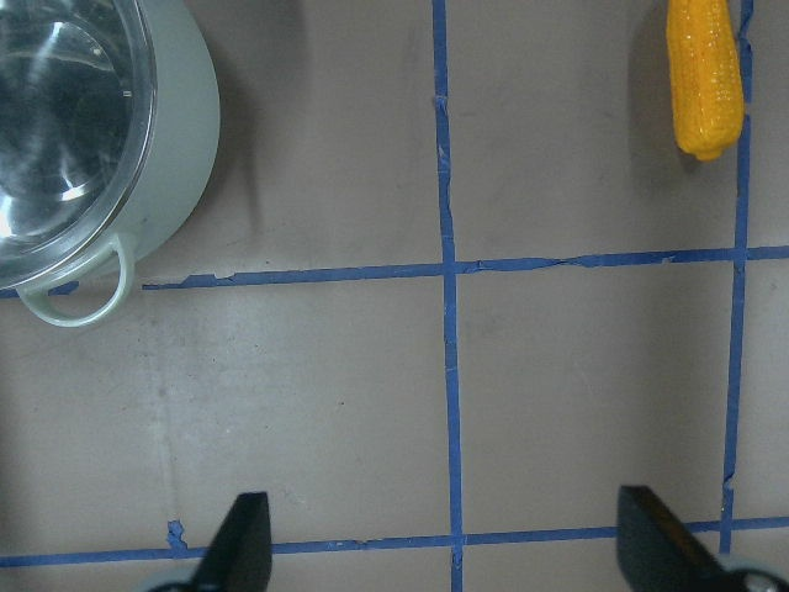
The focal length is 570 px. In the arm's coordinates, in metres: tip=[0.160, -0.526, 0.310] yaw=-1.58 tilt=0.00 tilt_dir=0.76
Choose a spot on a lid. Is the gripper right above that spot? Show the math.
Lid: at (75, 56)
Where the gripper would land: (414, 333)
Error right in the image ≈ -0.227 m
Error up in the image ≈ 0.205 m
Image right, in the arm's axes = (cos(yaw), sin(yaw)) = (cos(-1.58), sin(-1.58)) = (-0.009, -1.000)
Image up, in the arm's axes = (-sin(yaw), cos(yaw)) = (1.000, -0.009)
Move = error right × image right + error up × image up = -0.227 × (-0.009, -1.000) + 0.205 × (1.000, -0.009) = (0.207, 0.225) m
Target = tip + move = (0.160, -0.526) + (0.207, 0.225) = (0.367, -0.301) m
Length of the move = √(0.207² + 0.225²) = 0.306 m
Lined up (within 0.02 m)? 0.306 ≥ 0.02, so no
